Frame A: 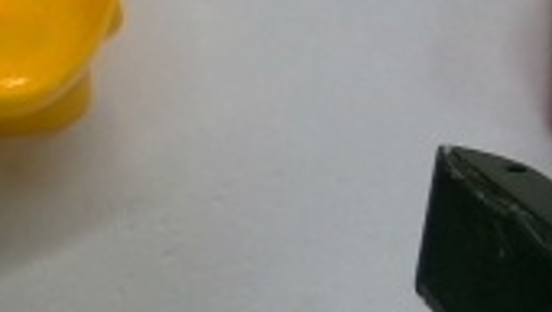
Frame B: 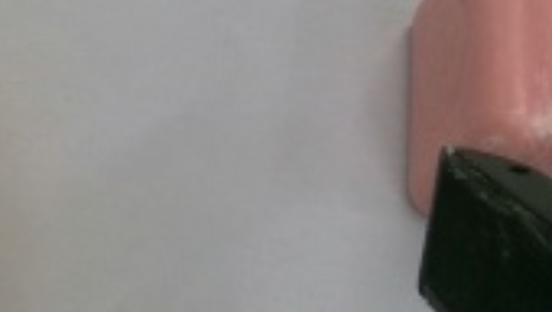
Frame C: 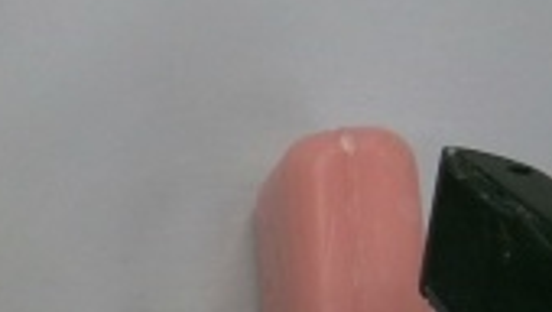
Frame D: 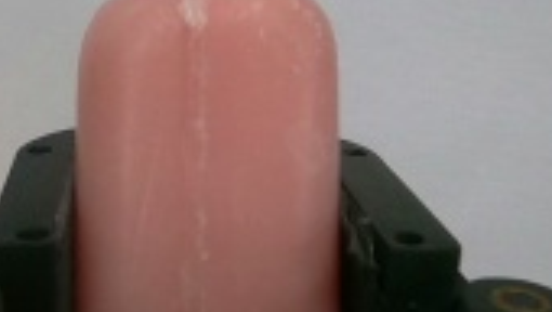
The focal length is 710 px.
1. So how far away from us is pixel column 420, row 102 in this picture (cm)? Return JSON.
{"answer_cm": 23.5}
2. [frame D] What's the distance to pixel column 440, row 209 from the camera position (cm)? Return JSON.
{"answer_cm": 22.5}
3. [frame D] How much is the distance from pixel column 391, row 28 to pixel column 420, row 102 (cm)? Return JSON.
{"answer_cm": 2.6}
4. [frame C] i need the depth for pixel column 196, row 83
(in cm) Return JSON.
{"answer_cm": 21.4}
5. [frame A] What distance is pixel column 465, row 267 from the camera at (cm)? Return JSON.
{"answer_cm": 10.3}
